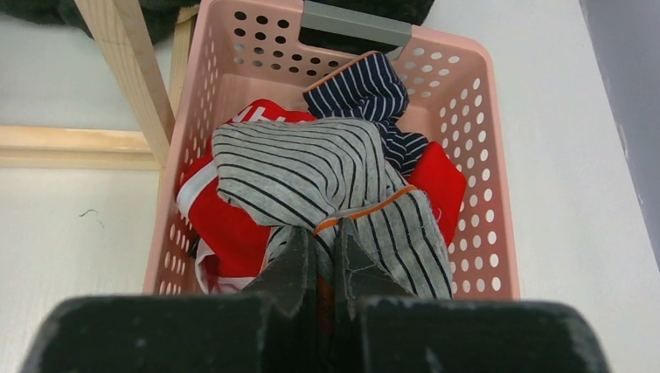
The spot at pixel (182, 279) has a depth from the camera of 23 centimetres.
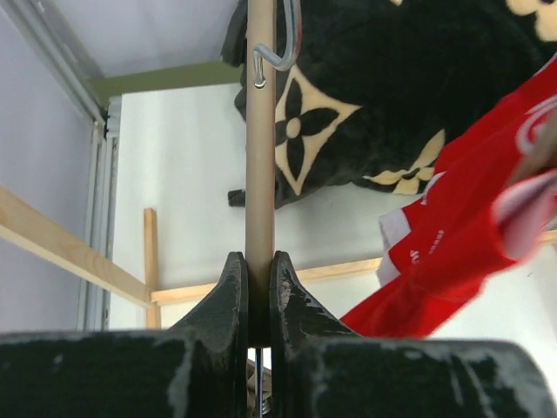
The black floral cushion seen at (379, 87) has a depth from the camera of 44 centimetres.
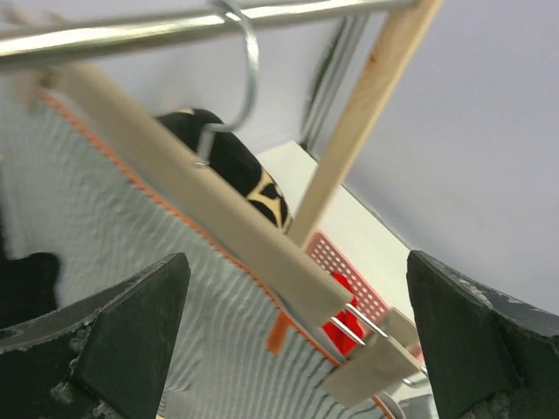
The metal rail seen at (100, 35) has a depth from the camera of 10 centimetres.
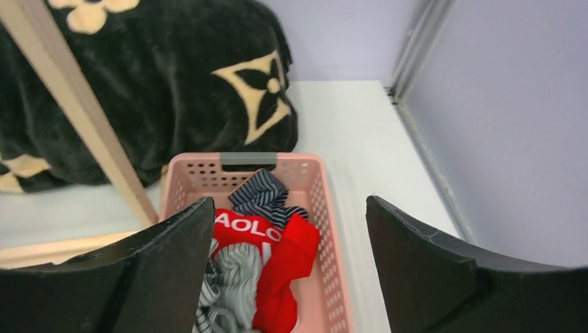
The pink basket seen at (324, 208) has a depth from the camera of 39 centimetres.
